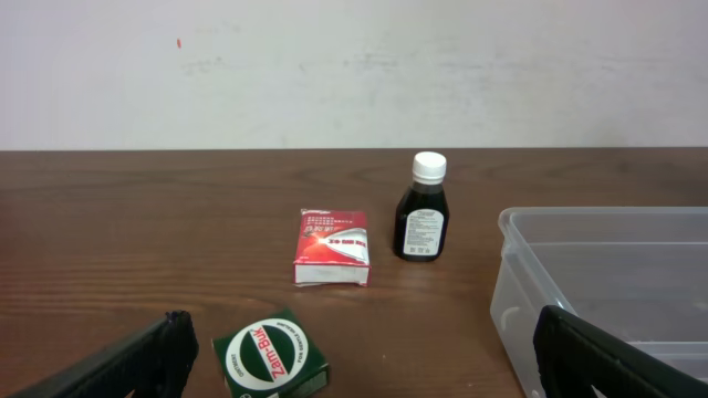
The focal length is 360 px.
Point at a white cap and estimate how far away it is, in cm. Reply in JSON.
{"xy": [428, 160], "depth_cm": 32.8}
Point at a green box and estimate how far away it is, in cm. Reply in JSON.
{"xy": [273, 364], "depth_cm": 23.9}
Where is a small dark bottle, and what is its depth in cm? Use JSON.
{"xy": [422, 210], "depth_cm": 34.1}
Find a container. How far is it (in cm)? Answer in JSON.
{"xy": [605, 261], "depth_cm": 29.7}
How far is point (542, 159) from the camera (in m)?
0.61
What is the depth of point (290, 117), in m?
0.58
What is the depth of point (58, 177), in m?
0.50
